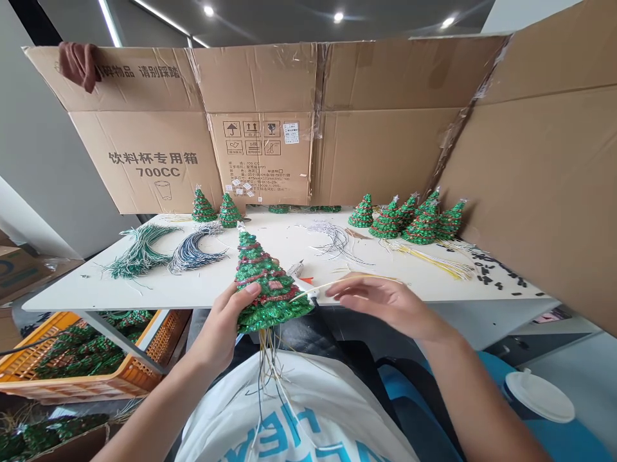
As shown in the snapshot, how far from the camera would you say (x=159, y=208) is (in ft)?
2.782

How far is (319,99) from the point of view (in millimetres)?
655

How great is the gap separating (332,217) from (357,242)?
242 millimetres

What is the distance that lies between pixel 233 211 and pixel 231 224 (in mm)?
67

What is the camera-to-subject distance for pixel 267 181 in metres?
0.824

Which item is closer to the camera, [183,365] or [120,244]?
[183,365]

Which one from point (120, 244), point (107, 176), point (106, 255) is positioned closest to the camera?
point (106, 255)

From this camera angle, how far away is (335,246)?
692 millimetres

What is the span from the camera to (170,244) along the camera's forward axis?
2.112ft

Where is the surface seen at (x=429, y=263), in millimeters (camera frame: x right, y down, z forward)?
(352, 126, 637)

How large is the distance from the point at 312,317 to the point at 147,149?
37.94 inches

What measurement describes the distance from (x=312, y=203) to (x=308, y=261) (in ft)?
1.413

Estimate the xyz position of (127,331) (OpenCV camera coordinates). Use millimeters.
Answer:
(-898, 663, 931)

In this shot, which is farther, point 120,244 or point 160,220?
point 160,220

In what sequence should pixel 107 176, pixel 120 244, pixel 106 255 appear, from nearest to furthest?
pixel 106 255 < pixel 120 244 < pixel 107 176

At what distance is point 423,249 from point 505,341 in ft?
1.608

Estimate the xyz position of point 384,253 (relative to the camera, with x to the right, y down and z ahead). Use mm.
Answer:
(236, 94, 670)

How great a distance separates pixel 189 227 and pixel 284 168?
1.578 ft

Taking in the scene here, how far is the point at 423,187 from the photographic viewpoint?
0.899 m

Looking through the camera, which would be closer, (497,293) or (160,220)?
(497,293)

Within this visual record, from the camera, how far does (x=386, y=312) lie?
25.8 cm

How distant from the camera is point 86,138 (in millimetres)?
655

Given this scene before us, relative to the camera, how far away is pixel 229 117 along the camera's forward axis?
0.680m
